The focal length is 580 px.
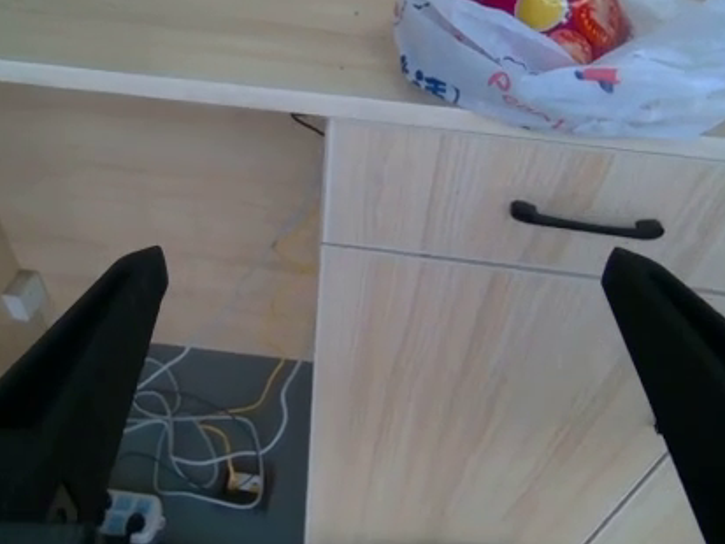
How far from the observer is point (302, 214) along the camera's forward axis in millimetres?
1085

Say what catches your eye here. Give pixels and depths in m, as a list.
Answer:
- bag (666, 67): 0.384 m

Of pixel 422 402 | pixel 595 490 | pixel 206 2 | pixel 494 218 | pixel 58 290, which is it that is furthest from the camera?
pixel 58 290

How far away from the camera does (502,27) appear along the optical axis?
1.302ft

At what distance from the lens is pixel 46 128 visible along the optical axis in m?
1.001

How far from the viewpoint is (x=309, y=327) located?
1.282 meters

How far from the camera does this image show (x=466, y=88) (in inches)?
16.50

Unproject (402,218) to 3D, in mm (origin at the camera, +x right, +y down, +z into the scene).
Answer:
(37, -47, 515)

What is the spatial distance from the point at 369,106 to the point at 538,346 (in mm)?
322

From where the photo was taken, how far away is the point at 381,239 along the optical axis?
1.745ft

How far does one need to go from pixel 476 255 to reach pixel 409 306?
9.1 cm

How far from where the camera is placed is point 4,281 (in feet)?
3.849

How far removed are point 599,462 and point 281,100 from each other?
0.615 m

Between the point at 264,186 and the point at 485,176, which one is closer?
the point at 485,176

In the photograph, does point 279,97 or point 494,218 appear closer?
point 279,97

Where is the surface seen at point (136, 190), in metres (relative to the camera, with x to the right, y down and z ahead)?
(-0.426, -0.153, 1.075)

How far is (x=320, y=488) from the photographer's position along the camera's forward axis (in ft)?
2.809

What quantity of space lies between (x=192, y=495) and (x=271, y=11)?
36.98 inches
